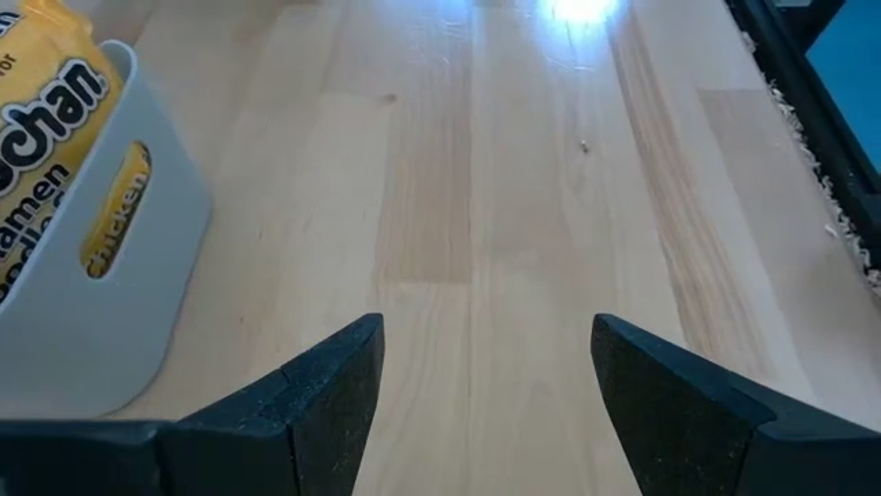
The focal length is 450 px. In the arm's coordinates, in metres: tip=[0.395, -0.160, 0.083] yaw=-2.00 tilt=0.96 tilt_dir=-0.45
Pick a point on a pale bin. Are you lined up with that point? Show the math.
Pale bin: pixel (95, 276)
Where the gripper would land if it went straight down: (466, 421)
Gap right in the picture ≈ -0.129 m
Gap up in the picture ≈ 0.034 m
Picture right, in the arm's axes = (cos(yaw), sin(yaw)) = (cos(-2.00), sin(-2.00)) = (-0.416, -0.909)
Picture up, in the arm's axes = (-sin(yaw), cos(yaw)) = (0.909, -0.416)
Move = gap right × picture right + gap up × picture up = -0.129 × (-0.416, -0.909) + 0.034 × (0.909, -0.416) = (0.085, 0.103) m
New position = tip + move = (0.395, -0.160) + (0.085, 0.103) = (0.480, -0.057) m
Distance to move = √(0.085² + 0.103²) = 0.134 m
Lined up (within 0.02 m)? 0.134 ≥ 0.02, so no
